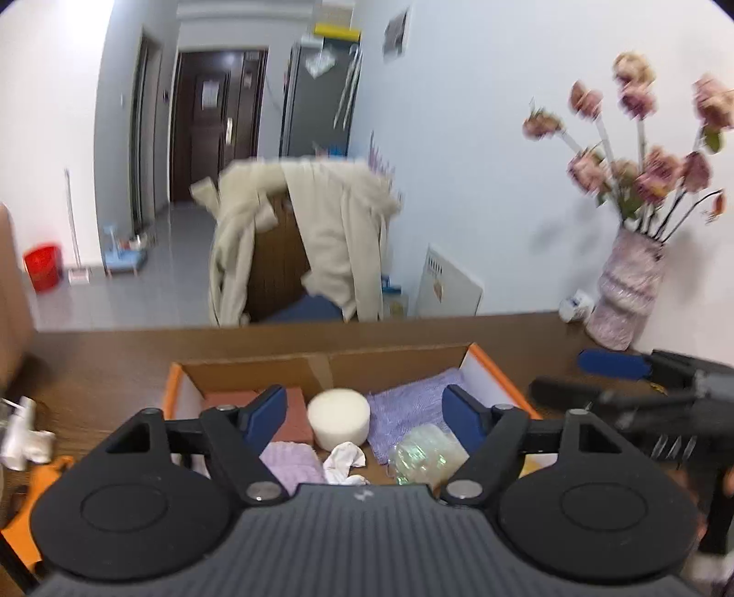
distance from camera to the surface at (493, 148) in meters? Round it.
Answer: ~1.02 m
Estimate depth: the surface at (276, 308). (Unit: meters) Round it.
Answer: ~1.00 m
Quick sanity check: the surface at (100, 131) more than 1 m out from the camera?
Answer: Yes
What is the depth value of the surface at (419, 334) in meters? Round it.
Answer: ~0.53 m
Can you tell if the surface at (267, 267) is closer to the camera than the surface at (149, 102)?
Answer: Yes
